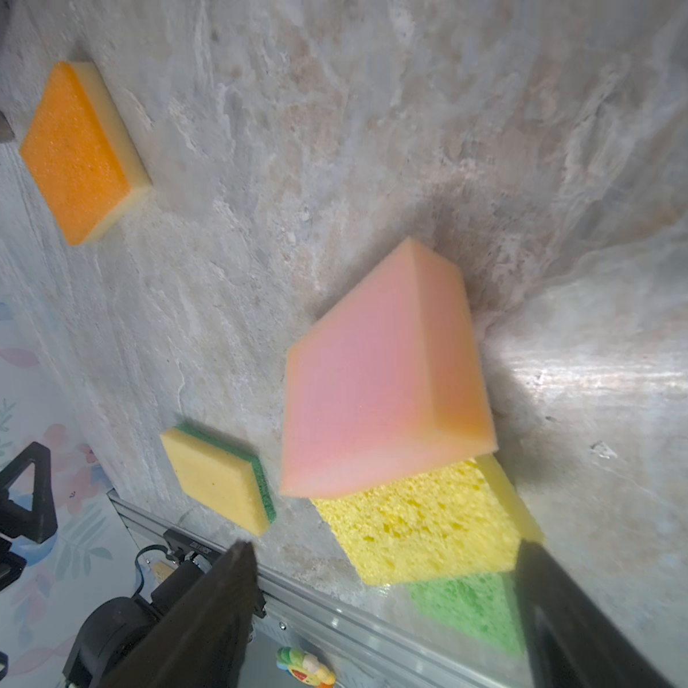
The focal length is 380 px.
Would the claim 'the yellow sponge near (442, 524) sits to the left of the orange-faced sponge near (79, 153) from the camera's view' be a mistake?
yes

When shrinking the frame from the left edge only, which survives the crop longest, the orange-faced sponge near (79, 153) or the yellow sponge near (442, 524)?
the yellow sponge

